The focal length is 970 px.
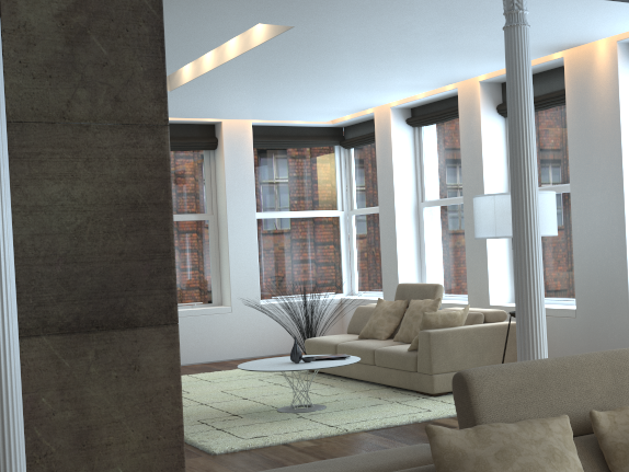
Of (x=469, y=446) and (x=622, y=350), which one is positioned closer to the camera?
(x=469, y=446)

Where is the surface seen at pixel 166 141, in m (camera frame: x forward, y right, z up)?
(5.00, -0.74, 0.47)

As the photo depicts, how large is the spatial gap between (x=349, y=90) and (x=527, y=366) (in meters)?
7.44

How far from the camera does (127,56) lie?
493cm

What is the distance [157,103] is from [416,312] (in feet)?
16.2

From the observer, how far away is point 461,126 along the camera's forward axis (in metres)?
10.3

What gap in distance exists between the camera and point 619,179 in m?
8.17

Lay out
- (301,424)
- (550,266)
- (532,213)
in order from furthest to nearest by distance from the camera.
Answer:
1. (550,266)
2. (301,424)
3. (532,213)

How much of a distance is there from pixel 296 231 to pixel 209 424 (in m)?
5.68

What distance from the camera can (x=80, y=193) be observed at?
4.81 m

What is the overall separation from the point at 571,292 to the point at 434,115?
2917mm

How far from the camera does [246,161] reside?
41.0 feet

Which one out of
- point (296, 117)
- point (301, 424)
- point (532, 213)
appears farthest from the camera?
point (296, 117)

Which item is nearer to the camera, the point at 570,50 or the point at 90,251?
the point at 90,251

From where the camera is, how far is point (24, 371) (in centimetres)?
467

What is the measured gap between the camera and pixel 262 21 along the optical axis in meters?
7.06

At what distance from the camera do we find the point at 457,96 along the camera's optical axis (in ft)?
35.6

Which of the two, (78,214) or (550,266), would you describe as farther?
(550,266)

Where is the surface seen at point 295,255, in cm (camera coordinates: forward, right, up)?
(1309, -25, -26)

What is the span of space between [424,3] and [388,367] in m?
3.63

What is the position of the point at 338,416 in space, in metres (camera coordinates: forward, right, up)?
(7.64, 0.19, -1.42)

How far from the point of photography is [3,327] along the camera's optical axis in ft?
14.3

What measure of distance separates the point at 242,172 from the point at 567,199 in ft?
15.2
